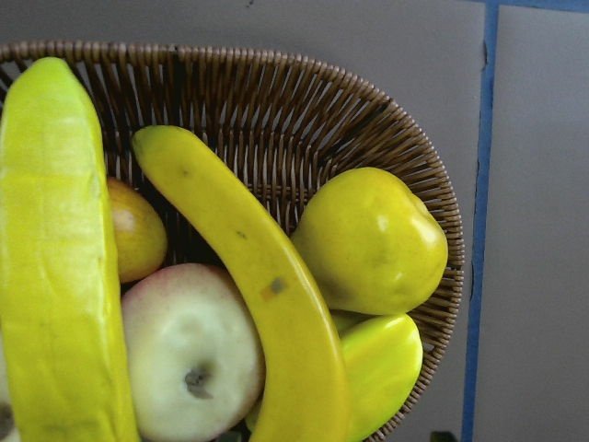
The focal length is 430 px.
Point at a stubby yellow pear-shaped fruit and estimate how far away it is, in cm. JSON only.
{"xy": [369, 239], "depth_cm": 19.4}
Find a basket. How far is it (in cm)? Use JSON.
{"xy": [291, 120], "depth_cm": 23.3}
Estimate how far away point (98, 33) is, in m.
0.215
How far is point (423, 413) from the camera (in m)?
0.306
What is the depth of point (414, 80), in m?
0.266
